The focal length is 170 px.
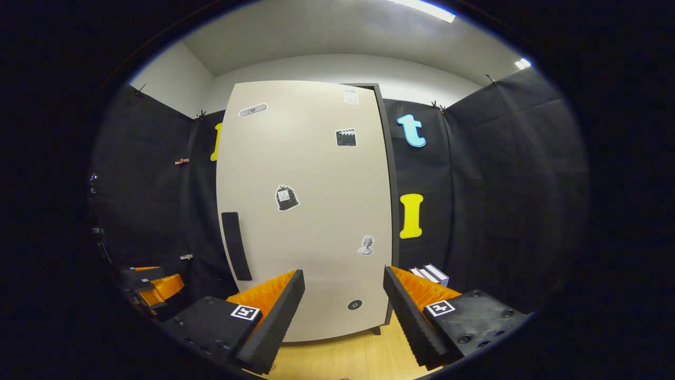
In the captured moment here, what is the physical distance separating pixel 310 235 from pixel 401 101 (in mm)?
1224

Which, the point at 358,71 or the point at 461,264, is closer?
the point at 461,264

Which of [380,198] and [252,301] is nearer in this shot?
[252,301]

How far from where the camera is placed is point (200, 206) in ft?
2.175

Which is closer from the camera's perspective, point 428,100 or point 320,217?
point 320,217

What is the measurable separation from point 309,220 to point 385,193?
17.6cm

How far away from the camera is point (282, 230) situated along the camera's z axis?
29.6 centimetres

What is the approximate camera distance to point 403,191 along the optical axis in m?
0.971

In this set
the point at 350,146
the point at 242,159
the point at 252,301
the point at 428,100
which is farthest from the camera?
the point at 428,100

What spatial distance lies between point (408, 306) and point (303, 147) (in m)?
0.320

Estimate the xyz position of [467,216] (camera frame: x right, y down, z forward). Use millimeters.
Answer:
(839, 166, 852)

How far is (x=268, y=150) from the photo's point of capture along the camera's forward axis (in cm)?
29.5

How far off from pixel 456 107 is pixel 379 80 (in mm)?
663

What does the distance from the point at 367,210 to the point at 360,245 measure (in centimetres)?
8.5

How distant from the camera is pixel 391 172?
366 mm

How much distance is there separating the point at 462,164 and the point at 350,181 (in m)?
1.013

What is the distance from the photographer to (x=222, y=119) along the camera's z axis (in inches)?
29.11

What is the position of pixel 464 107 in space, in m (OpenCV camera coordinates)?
(0.874, -0.682, 0.773)

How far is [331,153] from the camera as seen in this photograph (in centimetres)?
32.9

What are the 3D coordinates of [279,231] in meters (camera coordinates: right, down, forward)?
(-0.110, 0.079, 0.294)

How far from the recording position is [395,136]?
3.233 feet

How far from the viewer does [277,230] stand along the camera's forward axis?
293mm

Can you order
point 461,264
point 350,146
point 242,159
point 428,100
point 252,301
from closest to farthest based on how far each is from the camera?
point 252,301, point 242,159, point 350,146, point 461,264, point 428,100
